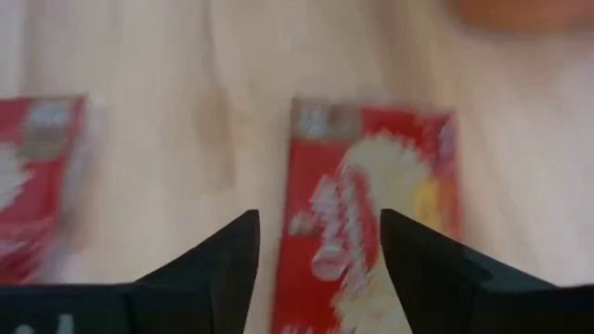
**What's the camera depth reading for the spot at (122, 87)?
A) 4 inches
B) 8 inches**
B

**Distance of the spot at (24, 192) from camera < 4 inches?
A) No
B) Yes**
A

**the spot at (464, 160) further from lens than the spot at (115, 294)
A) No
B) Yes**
B

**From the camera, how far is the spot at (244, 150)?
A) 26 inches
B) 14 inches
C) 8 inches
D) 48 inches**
C

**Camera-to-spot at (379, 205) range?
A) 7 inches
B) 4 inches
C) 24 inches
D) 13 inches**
A

